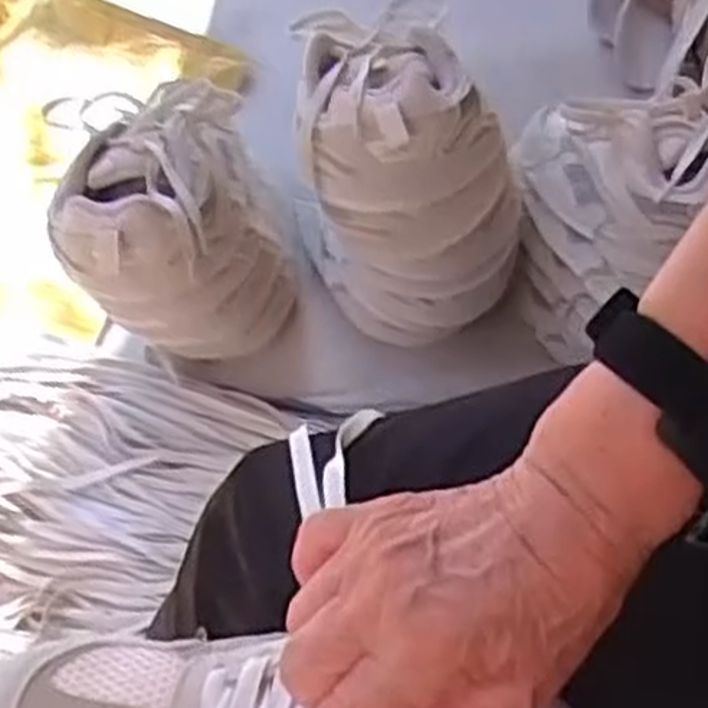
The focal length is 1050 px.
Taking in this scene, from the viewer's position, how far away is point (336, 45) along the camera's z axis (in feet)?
2.302

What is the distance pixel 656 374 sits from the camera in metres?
0.313

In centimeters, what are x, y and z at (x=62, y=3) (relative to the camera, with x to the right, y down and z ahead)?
(-31.3, -37.8, 113.7)

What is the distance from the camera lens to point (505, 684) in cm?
32.2

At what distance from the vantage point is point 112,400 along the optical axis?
0.878 m

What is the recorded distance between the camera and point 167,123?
2.464ft

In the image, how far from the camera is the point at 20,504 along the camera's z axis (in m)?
0.823

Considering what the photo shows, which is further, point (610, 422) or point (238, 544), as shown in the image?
point (238, 544)

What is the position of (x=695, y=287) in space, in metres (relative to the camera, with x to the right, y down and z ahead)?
(0.105, -0.020, 0.314)

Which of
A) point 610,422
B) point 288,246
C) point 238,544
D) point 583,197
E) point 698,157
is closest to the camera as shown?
point 610,422

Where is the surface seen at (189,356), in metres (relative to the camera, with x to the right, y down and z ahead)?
(-0.140, 0.001, 0.912)

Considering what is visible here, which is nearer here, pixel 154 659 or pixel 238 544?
pixel 154 659

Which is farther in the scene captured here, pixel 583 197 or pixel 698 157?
pixel 583 197

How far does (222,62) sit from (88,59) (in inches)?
5.56

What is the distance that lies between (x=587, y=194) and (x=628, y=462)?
435mm

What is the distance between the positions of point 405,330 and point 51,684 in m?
0.526

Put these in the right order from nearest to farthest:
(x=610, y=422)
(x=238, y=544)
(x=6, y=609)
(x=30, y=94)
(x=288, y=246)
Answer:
(x=610, y=422) < (x=238, y=544) < (x=6, y=609) < (x=288, y=246) < (x=30, y=94)

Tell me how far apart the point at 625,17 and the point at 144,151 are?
55.6 cm

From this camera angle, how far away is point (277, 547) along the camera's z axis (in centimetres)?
45.7

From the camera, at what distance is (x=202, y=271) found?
72.8 cm

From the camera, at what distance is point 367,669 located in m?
0.323

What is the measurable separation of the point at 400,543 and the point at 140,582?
501 millimetres
